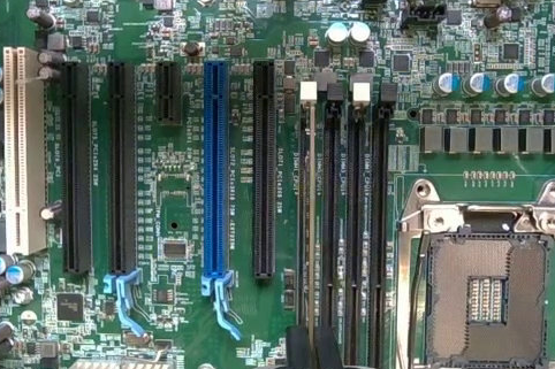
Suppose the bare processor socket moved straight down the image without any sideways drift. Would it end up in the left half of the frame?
no

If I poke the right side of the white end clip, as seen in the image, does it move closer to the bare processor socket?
no

